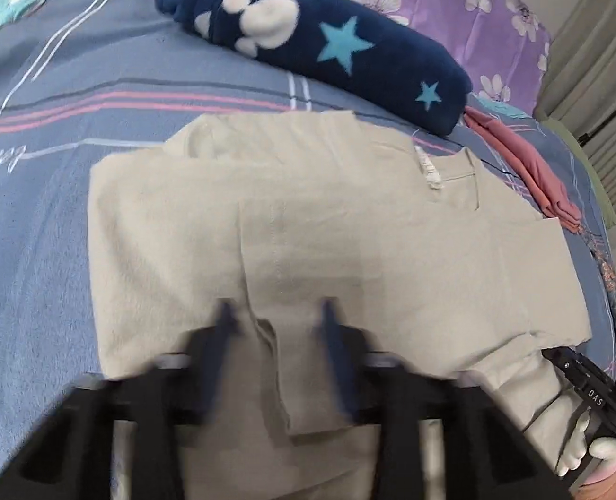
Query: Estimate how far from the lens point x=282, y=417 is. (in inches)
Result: ~4.3in
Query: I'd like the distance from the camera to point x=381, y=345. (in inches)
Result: ~5.4in
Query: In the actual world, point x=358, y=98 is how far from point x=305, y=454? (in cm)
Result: ~28.9cm
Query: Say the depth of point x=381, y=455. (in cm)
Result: ~5.0cm
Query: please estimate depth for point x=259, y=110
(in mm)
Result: ~197mm
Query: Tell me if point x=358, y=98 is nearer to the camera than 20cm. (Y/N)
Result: N
